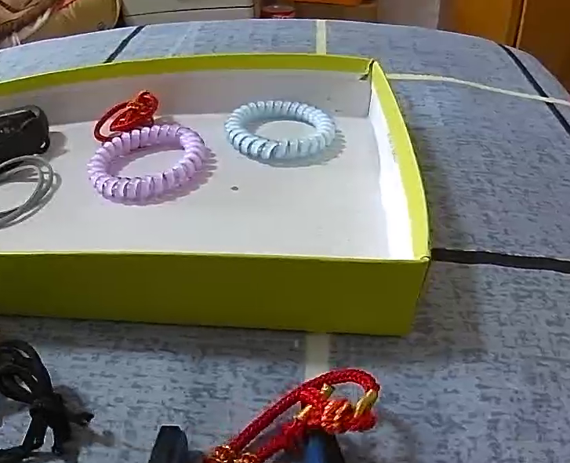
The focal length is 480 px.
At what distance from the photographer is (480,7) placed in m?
1.079

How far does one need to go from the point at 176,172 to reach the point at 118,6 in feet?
4.298

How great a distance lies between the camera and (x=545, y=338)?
144 millimetres

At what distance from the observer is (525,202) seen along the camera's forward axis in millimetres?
200

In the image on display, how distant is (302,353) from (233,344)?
0.021 m

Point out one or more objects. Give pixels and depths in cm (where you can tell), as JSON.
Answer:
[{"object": "green-rimmed tray", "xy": [120, 282], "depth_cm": 13.6}, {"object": "blue quilted bed", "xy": [520, 423], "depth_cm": 12.1}, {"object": "red knotted cord bracelet", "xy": [292, 435]}]

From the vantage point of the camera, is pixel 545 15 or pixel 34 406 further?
pixel 545 15

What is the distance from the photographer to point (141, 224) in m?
0.184

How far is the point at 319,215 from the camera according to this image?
188mm

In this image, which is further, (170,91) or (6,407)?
(170,91)

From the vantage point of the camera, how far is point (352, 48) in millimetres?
334

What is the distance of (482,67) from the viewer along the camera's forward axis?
1.057 feet

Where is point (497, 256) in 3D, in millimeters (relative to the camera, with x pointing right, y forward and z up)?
(82, 173, -7)

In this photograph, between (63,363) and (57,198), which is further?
(57,198)

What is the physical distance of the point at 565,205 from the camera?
200 mm

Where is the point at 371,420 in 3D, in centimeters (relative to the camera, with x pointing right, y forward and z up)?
(2.3, 11.8, -4.9)

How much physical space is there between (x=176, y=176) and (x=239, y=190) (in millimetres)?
27

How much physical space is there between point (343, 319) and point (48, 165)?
0.544 feet
